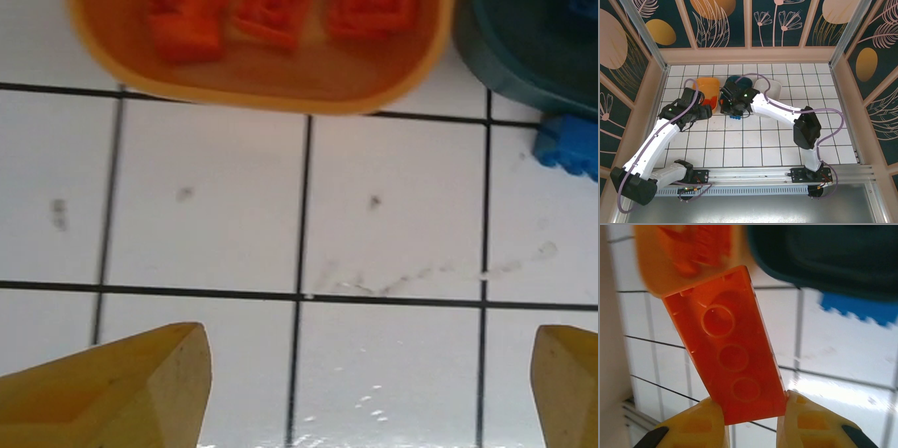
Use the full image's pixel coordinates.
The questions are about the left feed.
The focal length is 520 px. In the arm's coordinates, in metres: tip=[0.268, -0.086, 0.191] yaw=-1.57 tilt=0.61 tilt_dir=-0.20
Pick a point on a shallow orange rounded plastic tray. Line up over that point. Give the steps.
Shallow orange rounded plastic tray: at (108, 37)
Spot straight below the gripper: (320, 270)
Error right in the picture ≈ -0.095 m
Error up in the picture ≈ 0.103 m
Picture right, in the arm's axes = (cos(yaw), sin(yaw)) = (cos(-1.57), sin(-1.57)) = (0.001, -1.000)
Picture up, in the arm's axes = (-sin(yaw), cos(yaw)) = (1.000, 0.001)
Move = error right × picture right + error up × picture up = -0.095 × (0.001, -1.000) + 0.103 × (1.000, 0.001) = (0.103, 0.095) m
New position = tip + move = (0.268, -0.086) + (0.103, 0.095) = (0.371, 0.009) m
Distance to move = √(0.103² + 0.095²) = 0.140 m
Lined up before the move (within 0.02 m)? 0.140 ≥ 0.02, so no
